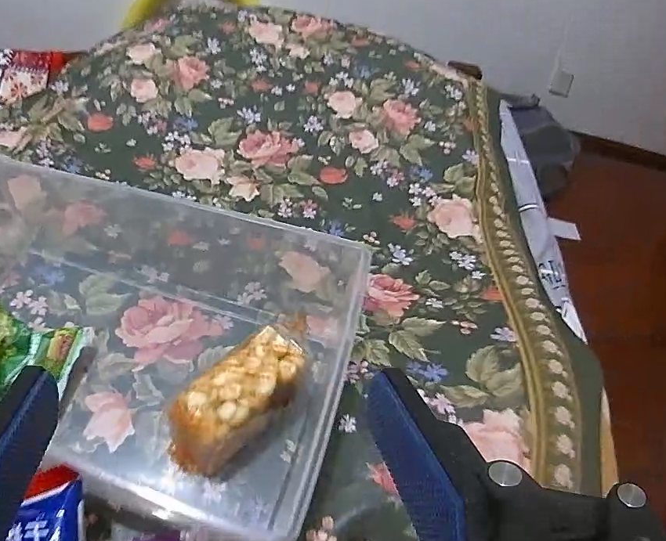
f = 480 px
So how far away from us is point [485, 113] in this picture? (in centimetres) Approximately 60.6 centimetres.
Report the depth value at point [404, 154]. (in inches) Approximately 20.5 inches.
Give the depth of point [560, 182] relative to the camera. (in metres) Approximately 1.374 metres.
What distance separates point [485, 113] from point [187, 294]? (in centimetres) Approximately 48.3 centimetres.
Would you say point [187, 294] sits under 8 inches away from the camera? No.
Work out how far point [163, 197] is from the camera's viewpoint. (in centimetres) Approximately 25.8 centimetres.
